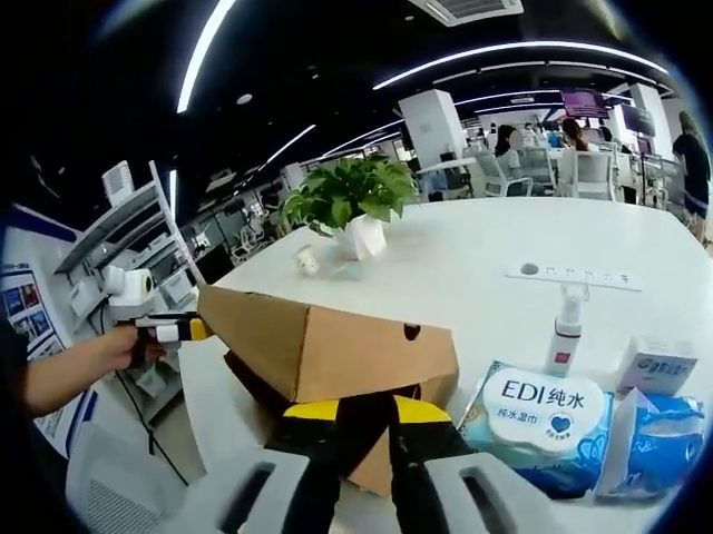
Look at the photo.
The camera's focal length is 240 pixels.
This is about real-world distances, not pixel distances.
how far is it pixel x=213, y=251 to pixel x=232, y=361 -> Best guess: 254.6 cm.
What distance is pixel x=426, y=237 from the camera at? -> Somewhere near 68.1 cm.
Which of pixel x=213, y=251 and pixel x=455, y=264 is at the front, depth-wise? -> Pixel x=455, y=264.
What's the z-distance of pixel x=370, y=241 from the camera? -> I'd estimate 67.5 cm.
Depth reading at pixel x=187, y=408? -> The depth is 34.0 cm.
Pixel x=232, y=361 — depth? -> Looks like 28.8 cm.
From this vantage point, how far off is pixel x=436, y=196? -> It's roughly 375.3 cm from the lens.
